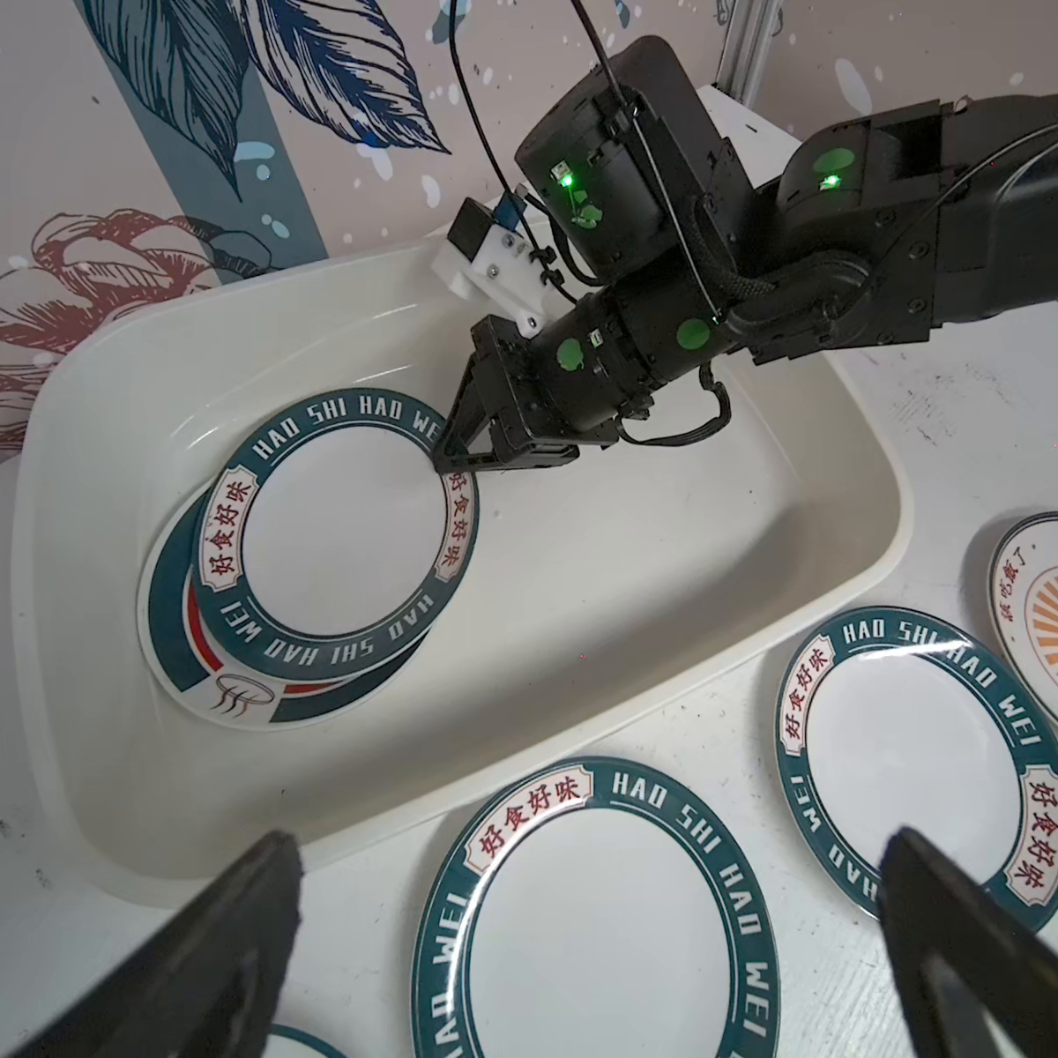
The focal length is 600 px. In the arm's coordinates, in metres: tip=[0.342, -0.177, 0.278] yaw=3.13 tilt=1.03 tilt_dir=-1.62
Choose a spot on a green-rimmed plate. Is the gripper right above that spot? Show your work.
Green-rimmed plate: pixel (912, 733)
Going straight down, the gripper lands at: (546, 899)
Gap right in the image ≈ 0.228 m
Gap up in the image ≈ 0.082 m
Image right, in the arm's axes = (cos(yaw), sin(yaw)) = (cos(3.13), sin(3.13)) = (-1.000, 0.012)
Image up, in the arm's axes = (-sin(yaw), cos(yaw)) = (-0.012, -1.000)
Move = gap right × image right + gap up × image up = 0.228 × (-1.000, 0.012) + 0.082 × (-0.012, -1.000) = (-0.229, -0.079) m
Goal = tip + move = (0.342, -0.177) + (-0.229, -0.079) = (0.113, -0.256) m
Distance to move = √((-0.229)² + (-0.079)²) = 0.242 m
Lined up (within 0.02 m)? 0.242 ≥ 0.02, so no
